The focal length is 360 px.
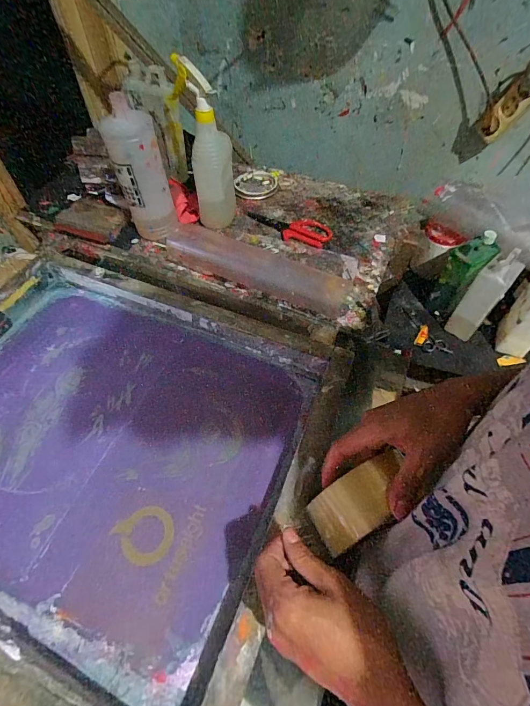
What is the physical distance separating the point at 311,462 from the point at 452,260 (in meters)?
0.67

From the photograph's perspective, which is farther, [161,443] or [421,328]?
[421,328]

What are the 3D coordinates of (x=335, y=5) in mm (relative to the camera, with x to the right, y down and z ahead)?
(151, -753, 749)

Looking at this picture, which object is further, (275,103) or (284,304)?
(275,103)

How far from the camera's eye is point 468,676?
208 millimetres

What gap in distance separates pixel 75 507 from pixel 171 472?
0.375ft

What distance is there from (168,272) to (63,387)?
0.878 ft

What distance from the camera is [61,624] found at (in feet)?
1.16

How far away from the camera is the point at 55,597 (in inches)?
14.41

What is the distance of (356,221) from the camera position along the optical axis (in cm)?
72.3

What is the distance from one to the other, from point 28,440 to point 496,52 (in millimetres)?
1163

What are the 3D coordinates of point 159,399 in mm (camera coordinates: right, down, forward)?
(-151, 66, 502)

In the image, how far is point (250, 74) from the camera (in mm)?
973

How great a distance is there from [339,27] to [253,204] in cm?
47.9

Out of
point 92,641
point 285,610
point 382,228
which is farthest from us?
point 382,228

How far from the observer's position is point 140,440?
46.6 cm

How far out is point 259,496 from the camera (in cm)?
42.8

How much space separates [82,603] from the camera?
0.36 metres

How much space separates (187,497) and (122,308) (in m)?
0.33

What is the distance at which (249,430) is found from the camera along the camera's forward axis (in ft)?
1.55

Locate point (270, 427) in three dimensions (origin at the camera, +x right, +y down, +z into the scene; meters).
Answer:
(0.006, 0.099, 0.475)

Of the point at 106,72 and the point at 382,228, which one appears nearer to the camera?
the point at 382,228

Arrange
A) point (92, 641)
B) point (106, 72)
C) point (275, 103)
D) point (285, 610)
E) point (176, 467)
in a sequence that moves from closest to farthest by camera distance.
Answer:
point (285, 610) → point (92, 641) → point (176, 467) → point (106, 72) → point (275, 103)
